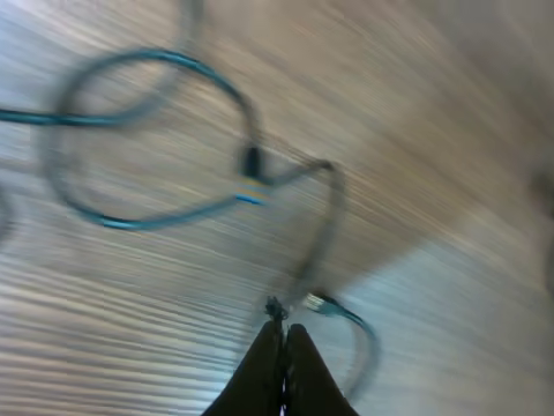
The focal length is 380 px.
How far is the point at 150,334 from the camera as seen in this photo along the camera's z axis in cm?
25.5

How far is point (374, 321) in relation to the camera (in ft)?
1.128

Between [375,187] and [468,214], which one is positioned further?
[468,214]

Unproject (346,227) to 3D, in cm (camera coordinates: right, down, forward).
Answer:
(5.8, 1.6, 30.6)

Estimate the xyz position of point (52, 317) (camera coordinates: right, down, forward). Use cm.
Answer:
(-13.5, 6.6, 22.7)

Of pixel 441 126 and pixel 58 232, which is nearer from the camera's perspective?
pixel 58 232

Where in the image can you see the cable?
(323,220)

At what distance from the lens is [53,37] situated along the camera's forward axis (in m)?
0.198

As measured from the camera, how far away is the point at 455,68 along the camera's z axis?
0.321m

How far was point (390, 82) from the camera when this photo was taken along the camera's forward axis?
29.5 cm

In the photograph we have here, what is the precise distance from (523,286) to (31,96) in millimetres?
514

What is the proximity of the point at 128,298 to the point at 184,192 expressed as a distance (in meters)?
0.077

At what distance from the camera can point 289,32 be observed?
251 millimetres

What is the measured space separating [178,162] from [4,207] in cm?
9.6

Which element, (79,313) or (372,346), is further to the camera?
(372,346)

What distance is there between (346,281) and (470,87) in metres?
0.209

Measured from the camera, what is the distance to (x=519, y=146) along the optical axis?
1.252 feet

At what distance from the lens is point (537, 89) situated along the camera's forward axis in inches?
14.73
